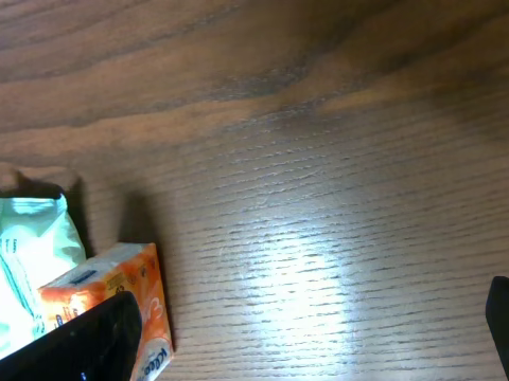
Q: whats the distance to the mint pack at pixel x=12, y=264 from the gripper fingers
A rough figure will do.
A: Around 169 mm to the mint pack at pixel x=12, y=264.
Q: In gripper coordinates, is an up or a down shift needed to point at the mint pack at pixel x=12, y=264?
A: In the tool frame, pointing straight at the mint pack at pixel x=12, y=264 requires the gripper to move down.
